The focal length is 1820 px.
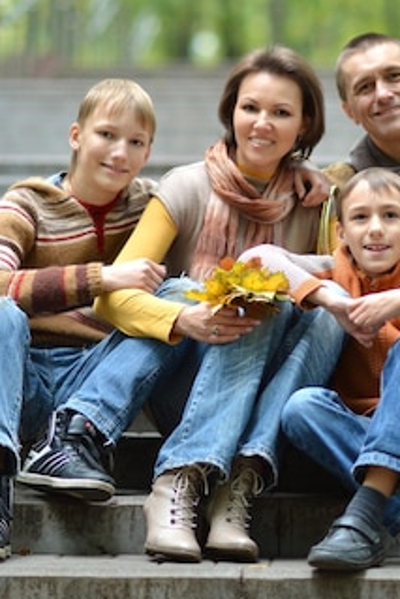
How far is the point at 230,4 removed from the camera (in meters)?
24.1

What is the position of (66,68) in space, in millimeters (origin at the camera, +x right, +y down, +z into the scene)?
(-1301, -2252, 17697)

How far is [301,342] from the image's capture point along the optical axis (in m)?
5.08

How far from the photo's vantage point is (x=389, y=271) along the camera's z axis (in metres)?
5.05

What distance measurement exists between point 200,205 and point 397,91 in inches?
27.3

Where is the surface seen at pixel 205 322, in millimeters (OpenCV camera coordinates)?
(15, 61, 4947)

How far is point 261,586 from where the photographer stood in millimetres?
4696

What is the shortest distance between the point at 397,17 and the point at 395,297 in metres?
23.8

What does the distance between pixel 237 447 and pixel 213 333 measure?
1.04 ft

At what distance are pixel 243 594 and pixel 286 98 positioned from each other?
4.88ft

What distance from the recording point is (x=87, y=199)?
5.48 m

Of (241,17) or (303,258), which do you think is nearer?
(303,258)

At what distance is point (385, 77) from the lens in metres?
5.46

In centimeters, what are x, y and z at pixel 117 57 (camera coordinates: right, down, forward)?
(-107, -313, 2344)

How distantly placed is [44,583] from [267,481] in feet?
2.21

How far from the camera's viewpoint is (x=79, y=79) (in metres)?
14.9

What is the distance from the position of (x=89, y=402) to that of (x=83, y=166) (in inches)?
31.9

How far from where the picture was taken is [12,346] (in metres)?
5.01

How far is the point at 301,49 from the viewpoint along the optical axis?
29363 mm

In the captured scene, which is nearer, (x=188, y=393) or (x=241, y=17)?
(x=188, y=393)
